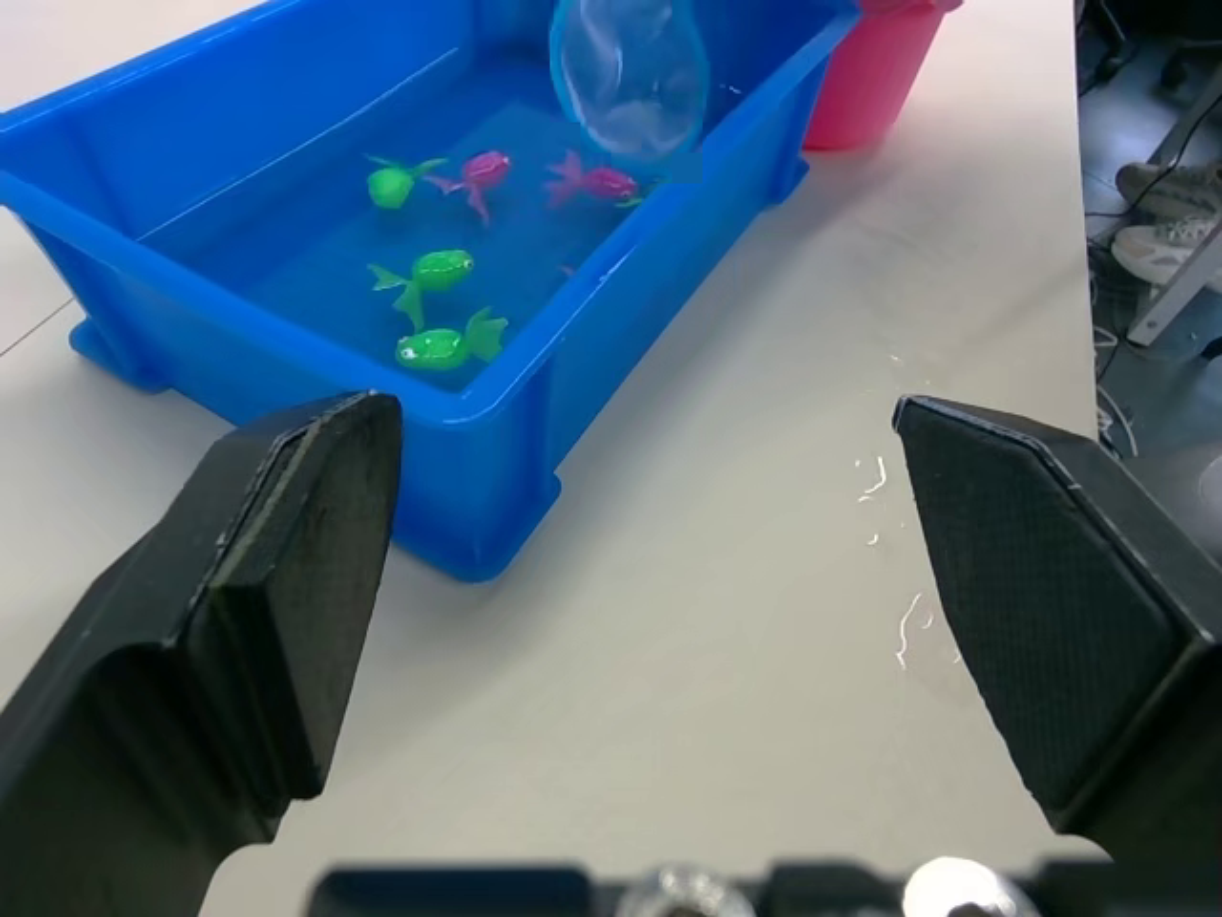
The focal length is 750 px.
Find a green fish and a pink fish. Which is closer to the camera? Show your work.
Green fish: pixel (443, 348), depth ≈ 24.3 cm
Pink fish: pixel (604, 182), depth ≈ 31.3 cm
Comparison: 24.3 < 31.3
Answer: green fish
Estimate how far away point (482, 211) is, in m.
0.294
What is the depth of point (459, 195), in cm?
29.8
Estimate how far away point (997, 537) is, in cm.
7.6
